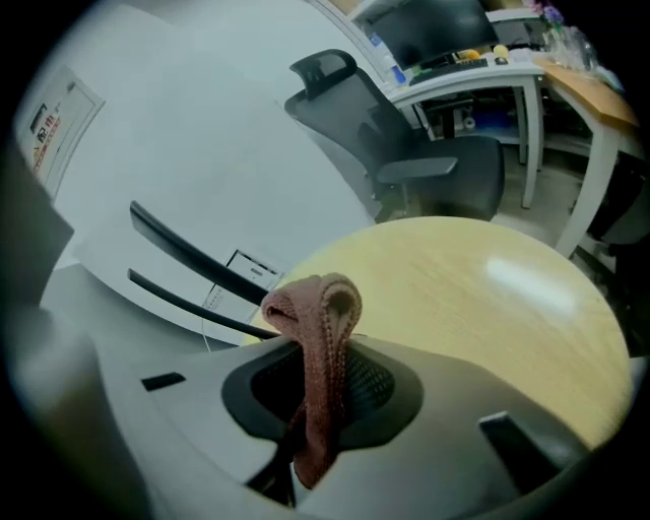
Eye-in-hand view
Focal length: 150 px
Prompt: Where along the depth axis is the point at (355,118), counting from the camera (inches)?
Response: 20.4 inches

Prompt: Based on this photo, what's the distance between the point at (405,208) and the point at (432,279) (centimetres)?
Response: 45.0 centimetres

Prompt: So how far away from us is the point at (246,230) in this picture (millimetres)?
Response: 497 millimetres

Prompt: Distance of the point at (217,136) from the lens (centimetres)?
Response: 35.1 centimetres

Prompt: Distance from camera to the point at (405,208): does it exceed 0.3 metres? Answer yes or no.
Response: yes

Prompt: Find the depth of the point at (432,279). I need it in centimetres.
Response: 14.6 centimetres

